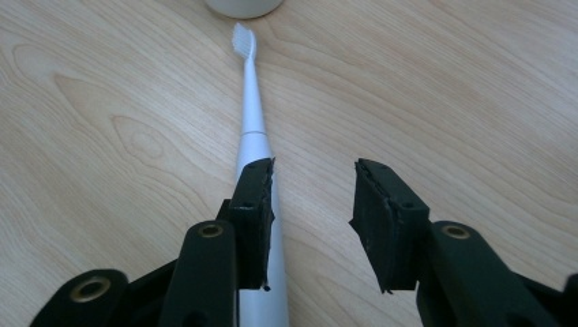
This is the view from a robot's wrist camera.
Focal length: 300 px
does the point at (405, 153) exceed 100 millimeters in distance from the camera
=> Yes
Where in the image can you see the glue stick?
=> Not in frame
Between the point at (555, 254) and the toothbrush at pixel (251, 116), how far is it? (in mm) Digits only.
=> 199
